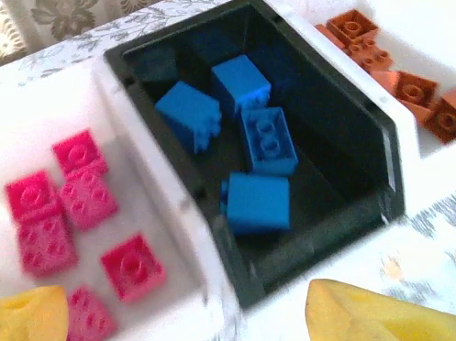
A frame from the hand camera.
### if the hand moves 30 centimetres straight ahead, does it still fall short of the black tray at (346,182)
No

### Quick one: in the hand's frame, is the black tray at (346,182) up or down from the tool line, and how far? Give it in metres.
0.042 metres down

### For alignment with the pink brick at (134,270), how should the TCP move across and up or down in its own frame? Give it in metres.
0.030 metres to the left; 0.082 metres down

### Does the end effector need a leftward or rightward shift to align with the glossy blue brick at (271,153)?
Right

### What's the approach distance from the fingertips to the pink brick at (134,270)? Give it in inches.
4.1 inches

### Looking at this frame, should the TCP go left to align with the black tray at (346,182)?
No

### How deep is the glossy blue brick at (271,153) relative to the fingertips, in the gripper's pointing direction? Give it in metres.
0.164 metres

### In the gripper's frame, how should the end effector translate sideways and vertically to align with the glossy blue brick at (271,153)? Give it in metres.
0.063 metres to the right; 0.028 metres down

